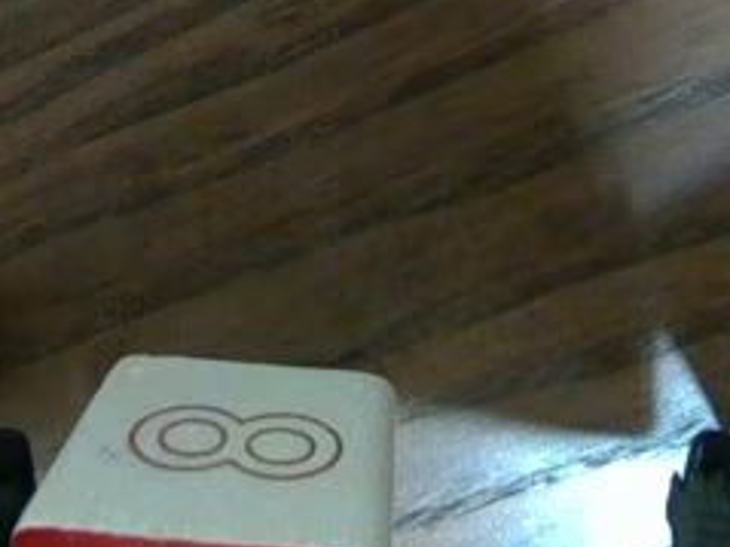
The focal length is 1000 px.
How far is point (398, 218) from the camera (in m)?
0.101
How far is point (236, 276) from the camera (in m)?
0.103
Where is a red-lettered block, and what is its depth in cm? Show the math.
Position in the image: (193, 517)
Edges: (19, 521), (389, 521)
Size in pixels = 389 - 19 = 370 px
True size ≈ 2.9 cm
Depth = focal length * true size / size in pixels = 1000 * 2.9 / 370 = 7.8 cm
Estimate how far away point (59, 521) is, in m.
0.078
